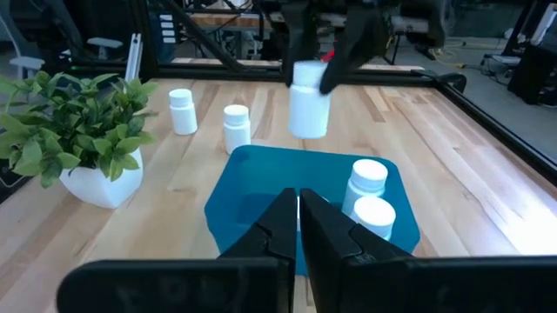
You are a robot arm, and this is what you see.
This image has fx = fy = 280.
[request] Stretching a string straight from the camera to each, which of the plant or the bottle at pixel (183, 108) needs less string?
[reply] the plant
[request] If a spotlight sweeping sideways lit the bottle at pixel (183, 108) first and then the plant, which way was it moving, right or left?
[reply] left
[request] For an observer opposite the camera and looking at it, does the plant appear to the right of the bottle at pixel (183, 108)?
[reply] yes
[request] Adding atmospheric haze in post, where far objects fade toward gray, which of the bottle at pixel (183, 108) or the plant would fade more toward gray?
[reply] the bottle
